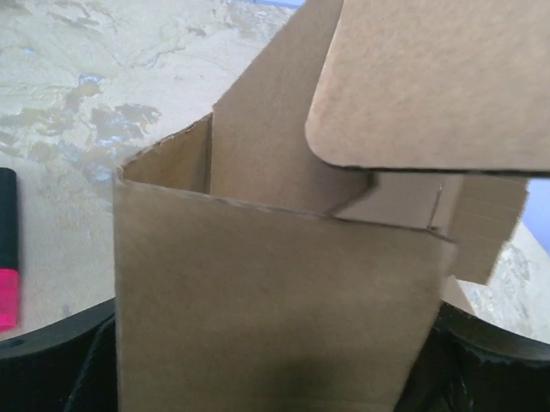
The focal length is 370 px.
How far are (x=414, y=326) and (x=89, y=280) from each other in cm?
23.4

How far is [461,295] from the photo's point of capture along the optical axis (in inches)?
16.37

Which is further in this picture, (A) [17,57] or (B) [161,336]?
(A) [17,57]

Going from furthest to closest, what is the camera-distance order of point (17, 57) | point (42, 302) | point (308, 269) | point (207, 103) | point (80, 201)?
point (207, 103), point (17, 57), point (80, 201), point (42, 302), point (308, 269)

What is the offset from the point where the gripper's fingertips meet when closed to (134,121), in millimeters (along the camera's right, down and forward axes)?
(-125, -99, 185)

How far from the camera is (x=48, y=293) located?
0.234 meters

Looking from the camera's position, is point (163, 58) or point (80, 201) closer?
point (80, 201)

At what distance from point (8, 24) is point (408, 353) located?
40.2cm

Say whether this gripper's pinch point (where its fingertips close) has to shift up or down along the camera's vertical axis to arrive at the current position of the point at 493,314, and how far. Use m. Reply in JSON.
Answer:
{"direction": "down", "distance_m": 0.105}

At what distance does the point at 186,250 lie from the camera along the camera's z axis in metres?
0.063

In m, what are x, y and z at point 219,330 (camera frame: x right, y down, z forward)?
(-0.010, 0.023, 0.070)

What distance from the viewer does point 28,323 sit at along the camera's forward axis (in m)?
0.221

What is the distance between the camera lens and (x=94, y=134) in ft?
1.008

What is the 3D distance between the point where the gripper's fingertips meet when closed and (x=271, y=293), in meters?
0.083

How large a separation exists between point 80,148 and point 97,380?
0.258 metres

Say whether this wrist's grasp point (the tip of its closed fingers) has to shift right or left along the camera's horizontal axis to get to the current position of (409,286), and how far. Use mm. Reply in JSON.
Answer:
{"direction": "right", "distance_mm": 22}

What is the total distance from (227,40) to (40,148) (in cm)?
26.9

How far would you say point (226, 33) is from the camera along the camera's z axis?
47.1cm

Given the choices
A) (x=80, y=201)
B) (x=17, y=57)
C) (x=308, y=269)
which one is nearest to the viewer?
(x=308, y=269)

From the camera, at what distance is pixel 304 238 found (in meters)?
0.062

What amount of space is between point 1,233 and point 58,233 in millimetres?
33

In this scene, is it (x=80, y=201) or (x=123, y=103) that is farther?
(x=123, y=103)

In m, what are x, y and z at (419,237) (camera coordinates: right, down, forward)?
(0.025, 0.005, 0.062)

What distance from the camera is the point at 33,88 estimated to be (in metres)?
0.304

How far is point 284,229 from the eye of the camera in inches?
2.43

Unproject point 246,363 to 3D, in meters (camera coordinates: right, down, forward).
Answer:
(-0.005, 0.031, 0.072)
